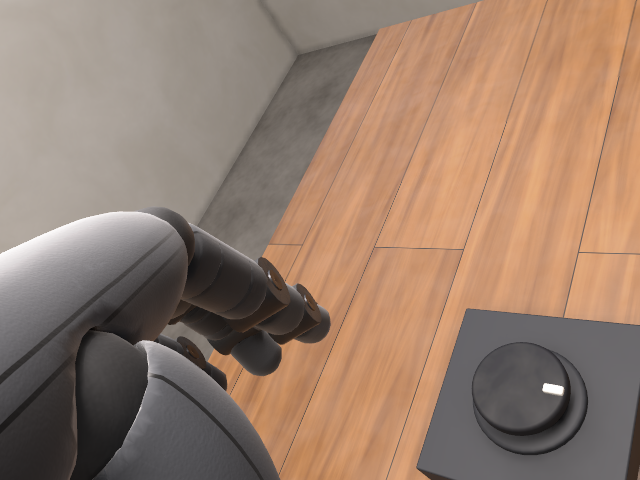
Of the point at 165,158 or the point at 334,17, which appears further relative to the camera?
the point at 334,17

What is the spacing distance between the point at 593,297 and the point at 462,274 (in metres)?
0.157

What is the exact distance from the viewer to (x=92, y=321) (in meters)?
0.086

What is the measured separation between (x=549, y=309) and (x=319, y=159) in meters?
0.533

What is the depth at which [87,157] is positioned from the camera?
7.519 feet

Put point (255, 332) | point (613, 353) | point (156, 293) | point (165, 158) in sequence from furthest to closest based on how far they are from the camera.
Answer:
point (165, 158) > point (613, 353) > point (255, 332) > point (156, 293)

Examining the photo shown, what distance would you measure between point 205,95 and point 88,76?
0.582 metres

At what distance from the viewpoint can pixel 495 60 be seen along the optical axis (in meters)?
0.935

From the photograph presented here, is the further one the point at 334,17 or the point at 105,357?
the point at 334,17

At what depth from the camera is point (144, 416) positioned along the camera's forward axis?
0.263 feet

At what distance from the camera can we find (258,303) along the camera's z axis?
0.545 ft

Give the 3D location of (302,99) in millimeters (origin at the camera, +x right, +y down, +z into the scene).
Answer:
(-88, -704, 2881)

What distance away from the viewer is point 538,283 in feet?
2.135

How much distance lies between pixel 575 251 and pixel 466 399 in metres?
0.219

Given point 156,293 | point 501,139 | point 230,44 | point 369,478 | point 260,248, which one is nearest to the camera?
point 156,293

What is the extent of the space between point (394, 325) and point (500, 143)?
307mm

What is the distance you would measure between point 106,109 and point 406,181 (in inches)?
72.39

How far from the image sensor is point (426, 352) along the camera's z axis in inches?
26.63

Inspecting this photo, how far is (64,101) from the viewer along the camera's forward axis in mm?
2219

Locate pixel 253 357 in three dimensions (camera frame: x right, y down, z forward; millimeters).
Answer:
(-24, 43, 210)

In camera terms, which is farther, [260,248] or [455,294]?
[260,248]

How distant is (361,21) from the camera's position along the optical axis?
2.840m

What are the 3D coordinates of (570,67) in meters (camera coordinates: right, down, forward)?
(0.362, -0.249, 0.831)
